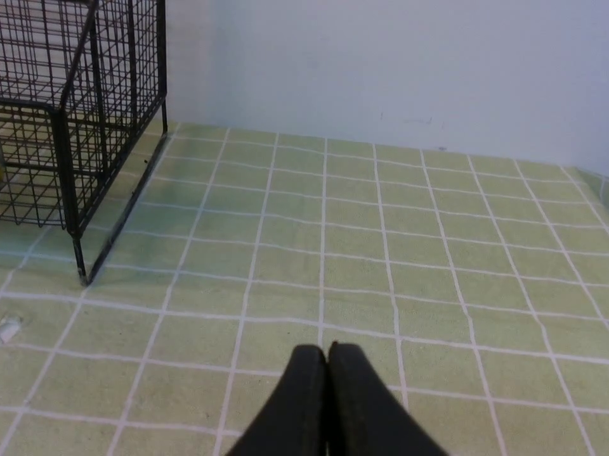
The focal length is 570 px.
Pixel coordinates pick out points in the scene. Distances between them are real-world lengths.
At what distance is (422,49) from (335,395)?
476 millimetres

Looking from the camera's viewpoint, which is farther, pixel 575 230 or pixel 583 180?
pixel 583 180

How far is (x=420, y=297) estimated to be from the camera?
14.93 inches

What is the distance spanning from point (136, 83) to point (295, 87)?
0.16m

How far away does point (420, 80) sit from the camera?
53.6 centimetres

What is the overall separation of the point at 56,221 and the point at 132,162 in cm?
9.9

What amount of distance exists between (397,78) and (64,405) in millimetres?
396

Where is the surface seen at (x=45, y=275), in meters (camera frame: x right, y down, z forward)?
(-0.159, 0.029, 0.356)

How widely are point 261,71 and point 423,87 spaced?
15.1 centimetres

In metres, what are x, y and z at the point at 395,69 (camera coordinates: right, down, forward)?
(0.084, -0.145, 0.531)

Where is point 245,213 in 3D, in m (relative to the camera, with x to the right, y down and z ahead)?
(-0.045, -0.011, 0.440)

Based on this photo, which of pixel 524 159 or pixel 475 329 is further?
pixel 524 159

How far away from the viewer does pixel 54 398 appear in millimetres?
283

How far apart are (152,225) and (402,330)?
0.624ft

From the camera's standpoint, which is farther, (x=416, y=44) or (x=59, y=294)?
(x=416, y=44)

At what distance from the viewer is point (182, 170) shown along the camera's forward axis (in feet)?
1.58

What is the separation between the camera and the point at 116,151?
0.41 m

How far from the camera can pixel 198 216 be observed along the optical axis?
427 millimetres

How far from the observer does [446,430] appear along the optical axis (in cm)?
29.2

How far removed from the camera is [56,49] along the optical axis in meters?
0.53

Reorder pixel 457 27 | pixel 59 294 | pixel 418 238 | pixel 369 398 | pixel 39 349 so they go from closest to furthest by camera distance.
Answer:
1. pixel 369 398
2. pixel 39 349
3. pixel 59 294
4. pixel 418 238
5. pixel 457 27

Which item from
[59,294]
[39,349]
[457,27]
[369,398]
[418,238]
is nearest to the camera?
[369,398]

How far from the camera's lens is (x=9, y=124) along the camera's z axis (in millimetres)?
498
